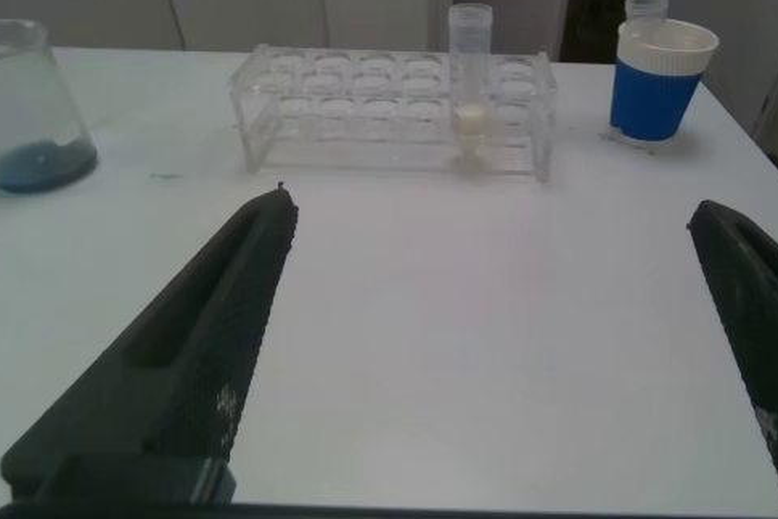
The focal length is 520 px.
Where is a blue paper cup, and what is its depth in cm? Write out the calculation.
Pixel: (658, 71)
Edge pixels: (657, 142), (670, 19)
Apparent size = sqrt((670 - 657)^2 + (142 - 19)^2) = 124 px
Physical size ≈ 10.1 cm
Depth = focal length * physical size / apparent size = 520 * 10.1 / 124 = 42.4 cm
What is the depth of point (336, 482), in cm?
23.0
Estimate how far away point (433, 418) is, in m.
0.255
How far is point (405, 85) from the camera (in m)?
0.397
